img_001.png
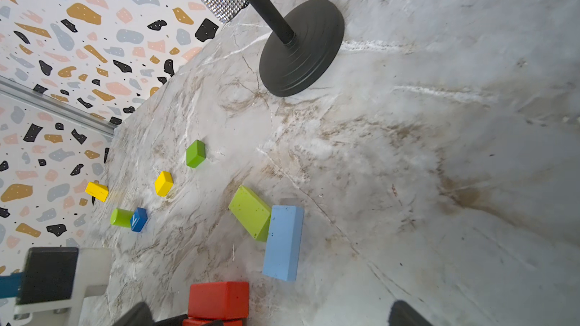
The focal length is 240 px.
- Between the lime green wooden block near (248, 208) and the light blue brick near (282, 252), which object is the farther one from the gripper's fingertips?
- The lime green wooden block
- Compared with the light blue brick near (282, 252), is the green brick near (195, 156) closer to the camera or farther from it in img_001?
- Farther
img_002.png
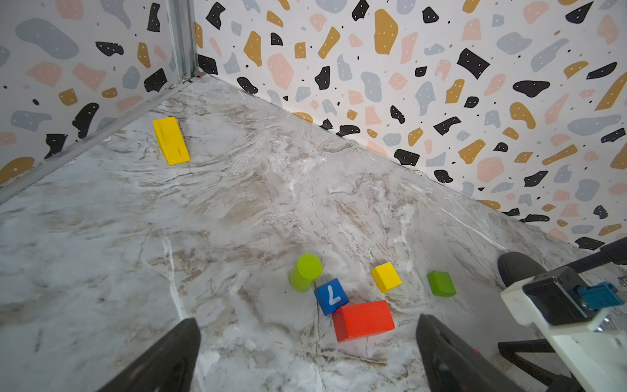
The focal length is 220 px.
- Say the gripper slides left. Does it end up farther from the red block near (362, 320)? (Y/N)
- Y
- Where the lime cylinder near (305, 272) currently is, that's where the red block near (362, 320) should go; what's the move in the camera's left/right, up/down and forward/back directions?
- Left 6.2 centimetres / up 4.7 centimetres / forward 0.3 centimetres
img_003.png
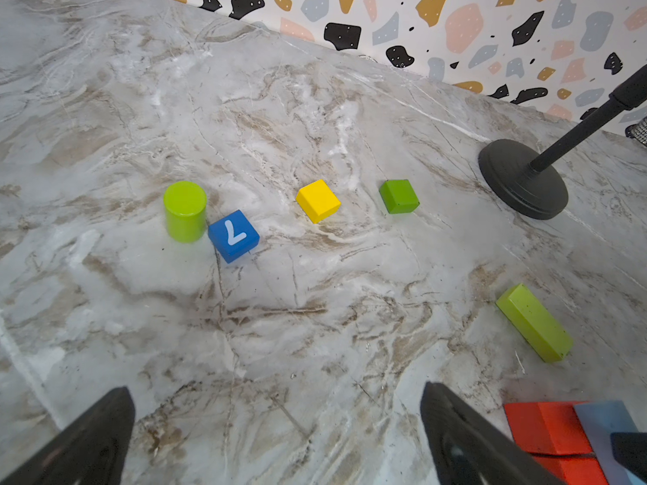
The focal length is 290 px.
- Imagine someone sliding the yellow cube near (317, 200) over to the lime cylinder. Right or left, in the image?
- Left
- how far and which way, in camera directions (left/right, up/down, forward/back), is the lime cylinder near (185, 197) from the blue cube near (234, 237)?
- Left 3.2 centimetres / up 2.6 centimetres / back 2.0 centimetres
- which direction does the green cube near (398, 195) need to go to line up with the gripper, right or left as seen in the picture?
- Left
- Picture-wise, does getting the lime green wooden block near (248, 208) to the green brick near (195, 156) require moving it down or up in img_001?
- Up
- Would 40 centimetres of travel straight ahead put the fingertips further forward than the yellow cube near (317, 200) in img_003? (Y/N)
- Y
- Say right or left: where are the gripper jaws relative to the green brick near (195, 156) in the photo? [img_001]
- Right
